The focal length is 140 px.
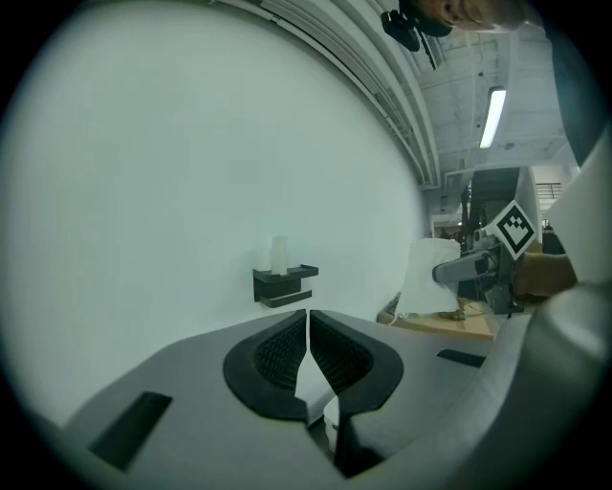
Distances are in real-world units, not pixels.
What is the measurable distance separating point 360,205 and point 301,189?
42.8 cm

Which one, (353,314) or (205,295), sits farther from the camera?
(353,314)

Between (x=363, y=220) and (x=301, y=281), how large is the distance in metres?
0.542

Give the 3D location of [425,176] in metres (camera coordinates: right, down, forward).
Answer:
(2.772, -1.578, 2.649)

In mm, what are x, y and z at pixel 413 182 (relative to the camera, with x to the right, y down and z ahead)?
(2060, -1187, 2294)

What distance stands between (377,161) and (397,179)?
60.7cm

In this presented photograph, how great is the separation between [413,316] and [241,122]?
1449 mm

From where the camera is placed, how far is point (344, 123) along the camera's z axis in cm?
73.1

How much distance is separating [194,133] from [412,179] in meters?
3.195

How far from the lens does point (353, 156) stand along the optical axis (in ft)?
2.510

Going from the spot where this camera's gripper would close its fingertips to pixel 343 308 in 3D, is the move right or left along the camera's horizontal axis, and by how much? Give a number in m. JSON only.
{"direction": "right", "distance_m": 0.177}

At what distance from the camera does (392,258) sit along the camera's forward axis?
46.32 inches

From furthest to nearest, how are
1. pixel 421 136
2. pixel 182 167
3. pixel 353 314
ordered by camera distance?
pixel 421 136 → pixel 353 314 → pixel 182 167

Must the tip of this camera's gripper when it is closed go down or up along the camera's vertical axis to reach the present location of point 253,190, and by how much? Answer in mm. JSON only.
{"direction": "up", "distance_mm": 206}

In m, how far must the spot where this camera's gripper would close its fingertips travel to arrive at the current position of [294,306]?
0.409

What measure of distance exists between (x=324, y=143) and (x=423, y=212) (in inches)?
152.31

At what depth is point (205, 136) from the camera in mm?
286

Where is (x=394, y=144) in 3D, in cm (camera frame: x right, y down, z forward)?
(118.6, -135.3, 155.0)

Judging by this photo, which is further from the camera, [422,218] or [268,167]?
[422,218]

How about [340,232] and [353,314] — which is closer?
[340,232]

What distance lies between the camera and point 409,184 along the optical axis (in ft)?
6.486

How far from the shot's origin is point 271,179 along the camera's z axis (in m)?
0.425

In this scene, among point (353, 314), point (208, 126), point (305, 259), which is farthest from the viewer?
point (353, 314)

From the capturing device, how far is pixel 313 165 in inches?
21.42

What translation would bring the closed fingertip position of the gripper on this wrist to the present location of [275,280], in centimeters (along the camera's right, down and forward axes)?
(-8.3, 3.7, 23.0)

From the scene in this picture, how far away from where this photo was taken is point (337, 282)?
25.06 inches

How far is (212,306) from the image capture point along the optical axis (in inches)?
12.30
